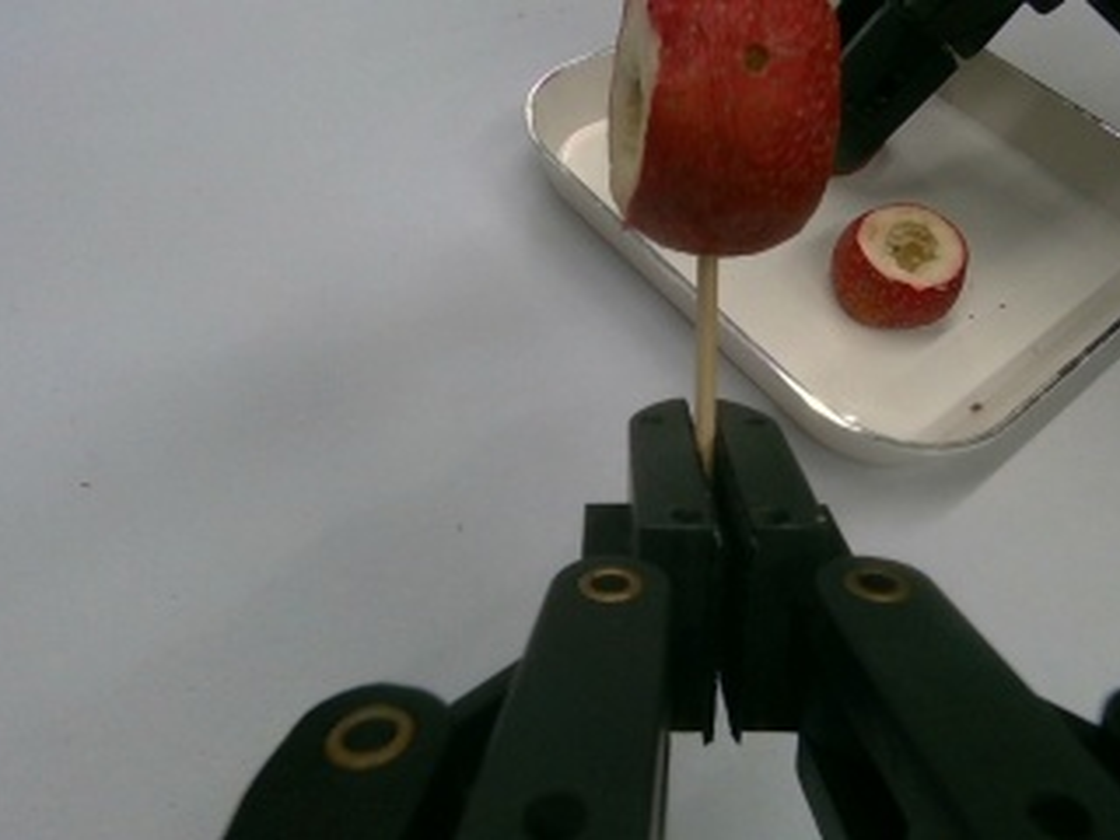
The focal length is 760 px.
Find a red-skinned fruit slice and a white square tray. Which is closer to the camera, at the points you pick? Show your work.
Red-skinned fruit slice: at (901, 250), depth ≈ 18.3 cm
White square tray: at (1076, 211), depth ≈ 22.6 cm
Comparison: 18.3 < 22.6
Closer to the camera: red-skinned fruit slice
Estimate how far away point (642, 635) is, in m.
0.064
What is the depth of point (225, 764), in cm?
12.6
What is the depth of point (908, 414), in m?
0.177
